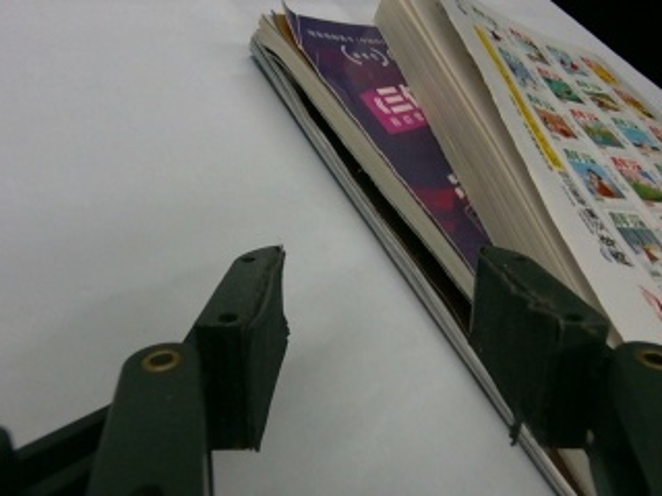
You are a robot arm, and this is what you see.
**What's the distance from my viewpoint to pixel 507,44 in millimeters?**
around 243 mm

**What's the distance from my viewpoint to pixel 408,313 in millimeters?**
around 167 mm

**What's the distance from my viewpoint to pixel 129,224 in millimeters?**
around 152 mm

